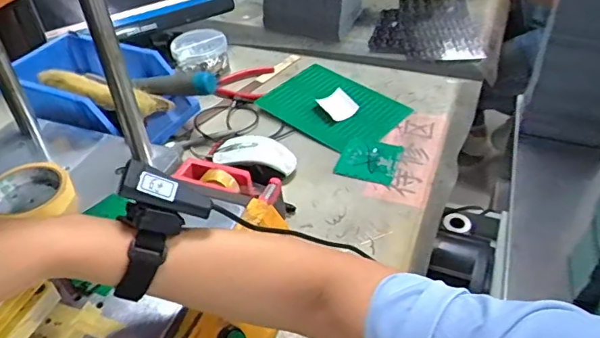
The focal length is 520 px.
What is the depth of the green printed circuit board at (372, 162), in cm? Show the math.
Endpoints: (340, 154), (396, 166)
Real span ≈ 8.2 cm
Span in pixels = √((396 - 340)² + (166 - 154)²) = 57 px
Depth = focal length × real span / span in pixels = 520 × 8.2 / 57 = 74.8 cm
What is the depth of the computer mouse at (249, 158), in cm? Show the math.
Endpoints: (223, 142), (292, 174)
Real span ≈ 10.6 cm
Span in pixels = √((292 - 223)² + (174 - 142)²) = 76 px
Depth = focal length × real span / span in pixels = 520 × 10.6 / 76 = 72.5 cm
